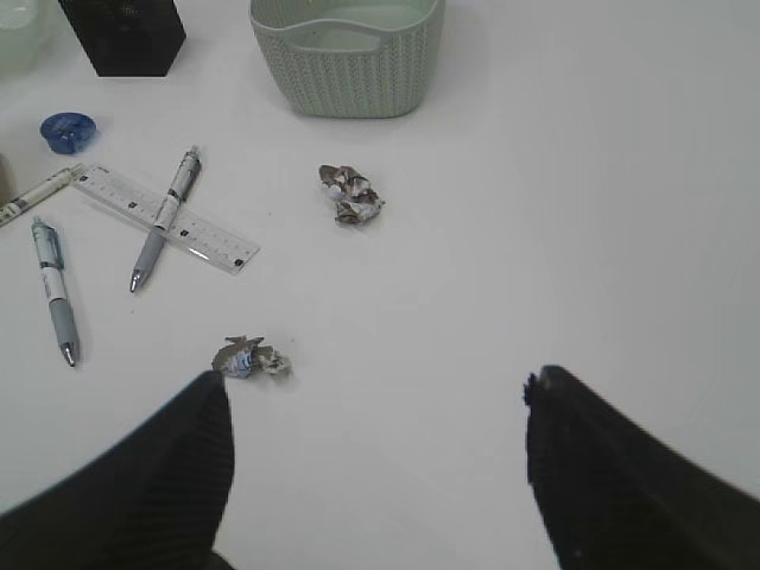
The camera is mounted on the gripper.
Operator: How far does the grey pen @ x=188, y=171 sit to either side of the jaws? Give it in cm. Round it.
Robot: My estimate is 15cm to the left.
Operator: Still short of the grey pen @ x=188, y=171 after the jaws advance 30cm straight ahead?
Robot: yep
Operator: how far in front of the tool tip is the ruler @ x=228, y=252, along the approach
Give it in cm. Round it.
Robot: Still 30cm.
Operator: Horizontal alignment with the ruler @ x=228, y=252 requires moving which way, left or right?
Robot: left
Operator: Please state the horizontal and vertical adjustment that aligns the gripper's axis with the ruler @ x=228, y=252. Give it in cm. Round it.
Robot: Shift 10cm to the left and 10cm down.
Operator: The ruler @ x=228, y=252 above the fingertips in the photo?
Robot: Yep.
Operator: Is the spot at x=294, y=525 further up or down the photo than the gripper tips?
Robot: In the photo, the spot at x=294, y=525 appears further down.
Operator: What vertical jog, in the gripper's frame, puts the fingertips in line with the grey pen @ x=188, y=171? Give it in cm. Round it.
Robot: Move the gripper 6cm down.
